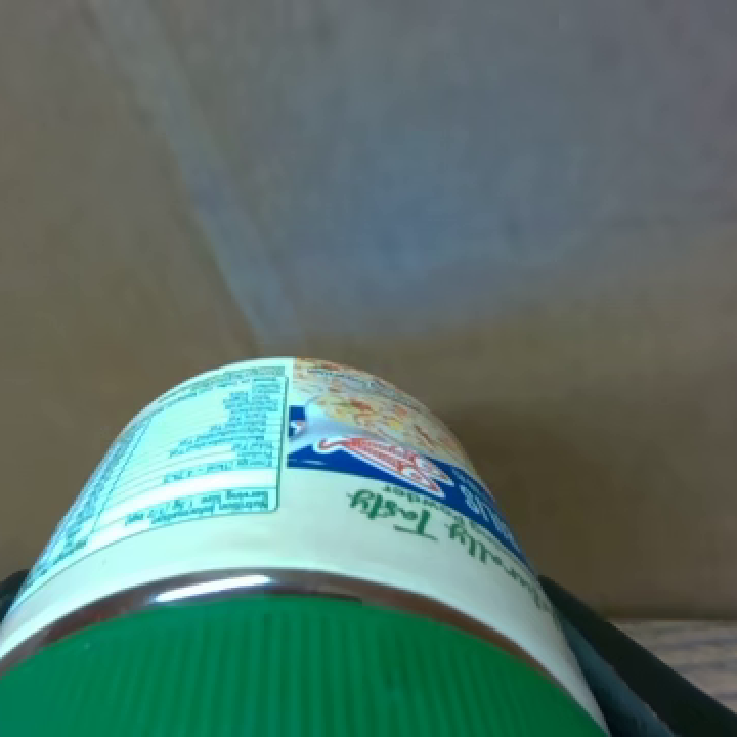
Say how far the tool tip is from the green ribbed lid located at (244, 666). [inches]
1.6in
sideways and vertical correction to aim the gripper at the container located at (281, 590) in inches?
0.0in to the left and 1.0in up
